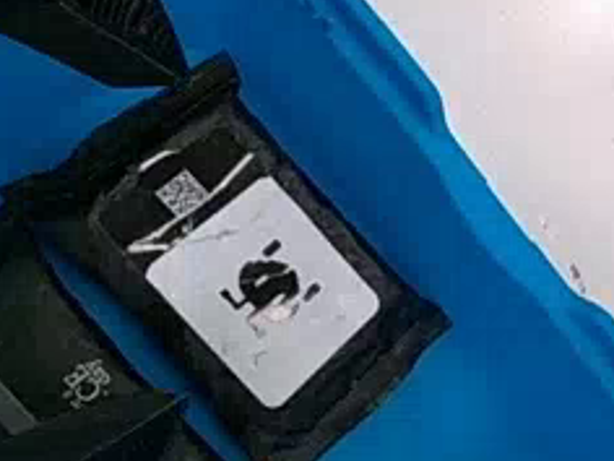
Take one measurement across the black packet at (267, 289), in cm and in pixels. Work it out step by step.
Real span ≈ 14.2 cm
Edges: (110, 121), (376, 406)
Apparent span = sqrt((376 - 110)^2 + (406 - 121)^2) = 390 px
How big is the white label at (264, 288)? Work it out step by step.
Real span ≈ 6.6 cm
Edges: (204, 224), (329, 356)
Apparent span = sqrt((329 - 204)^2 + (356 - 224)^2) = 182 px
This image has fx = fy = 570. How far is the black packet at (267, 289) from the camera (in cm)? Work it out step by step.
Distance from the camera = focal length * real span / apparent span = 570 * 14.2 / 390 = 20.8 cm
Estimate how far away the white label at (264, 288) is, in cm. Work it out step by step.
Distance from the camera = focal length * real span / apparent span = 570 * 6.6 / 182 = 20.7 cm
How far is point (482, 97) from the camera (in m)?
0.277
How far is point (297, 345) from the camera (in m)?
0.205
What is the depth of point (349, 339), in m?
0.213
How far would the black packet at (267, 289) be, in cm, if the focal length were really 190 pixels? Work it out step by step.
Distance from the camera = focal length * real span / apparent span = 190 * 14.2 / 390 = 6.9 cm
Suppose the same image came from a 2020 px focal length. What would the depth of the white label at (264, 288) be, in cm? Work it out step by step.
Distance from the camera = focal length * real span / apparent span = 2020 * 6.6 / 182 = 73.3 cm
